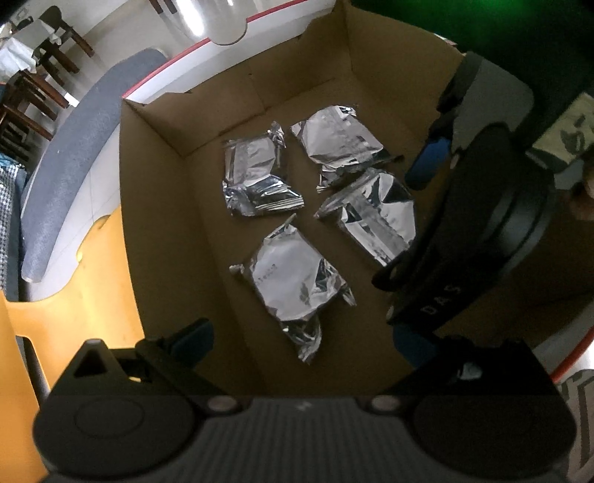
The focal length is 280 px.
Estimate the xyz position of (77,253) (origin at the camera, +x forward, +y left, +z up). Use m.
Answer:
(0.290, 0.316, 0.003)

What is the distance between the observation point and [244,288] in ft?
0.728

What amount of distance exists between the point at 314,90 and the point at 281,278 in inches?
8.63

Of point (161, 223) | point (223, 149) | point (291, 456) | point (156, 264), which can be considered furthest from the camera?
point (223, 149)

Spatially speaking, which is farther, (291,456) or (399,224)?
(399,224)

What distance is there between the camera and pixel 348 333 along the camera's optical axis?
0.194 m

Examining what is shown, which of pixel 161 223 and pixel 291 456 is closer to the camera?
pixel 291 456

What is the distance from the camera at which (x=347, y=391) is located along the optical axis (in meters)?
0.184

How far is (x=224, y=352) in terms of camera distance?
0.555 ft

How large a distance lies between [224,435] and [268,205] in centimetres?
20.2

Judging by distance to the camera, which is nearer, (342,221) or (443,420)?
(443,420)

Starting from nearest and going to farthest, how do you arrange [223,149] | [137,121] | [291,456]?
[291,456]
[137,121]
[223,149]

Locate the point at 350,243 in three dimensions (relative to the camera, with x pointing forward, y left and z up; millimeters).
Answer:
(213, -37, 9)

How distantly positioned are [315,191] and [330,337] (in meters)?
0.122

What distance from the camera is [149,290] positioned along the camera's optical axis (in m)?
0.130

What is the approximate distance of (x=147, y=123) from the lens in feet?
0.716

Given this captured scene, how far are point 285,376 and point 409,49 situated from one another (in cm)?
27.0

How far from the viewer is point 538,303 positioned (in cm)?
16.0

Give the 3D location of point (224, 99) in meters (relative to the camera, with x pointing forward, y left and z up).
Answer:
(0.239, 0.080, 0.156)

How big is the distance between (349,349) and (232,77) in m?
0.261

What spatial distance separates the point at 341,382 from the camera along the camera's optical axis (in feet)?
0.611

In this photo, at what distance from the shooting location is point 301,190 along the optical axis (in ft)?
0.774

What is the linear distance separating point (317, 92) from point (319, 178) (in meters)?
0.119
